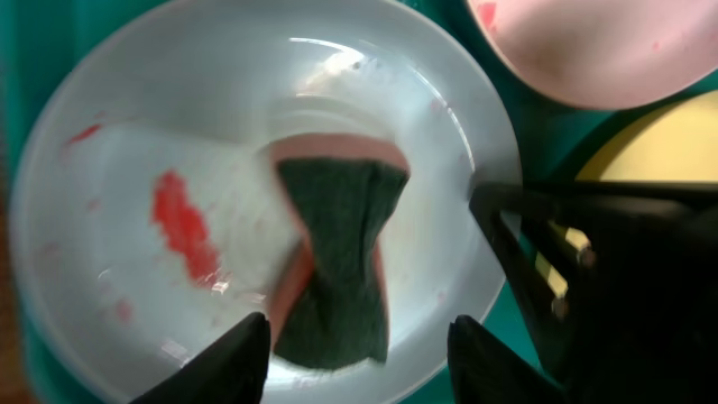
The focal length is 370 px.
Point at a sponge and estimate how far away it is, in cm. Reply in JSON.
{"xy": [342, 172], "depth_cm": 11.8}
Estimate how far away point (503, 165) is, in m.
0.157
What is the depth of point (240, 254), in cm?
15.2
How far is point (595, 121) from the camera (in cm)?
18.1
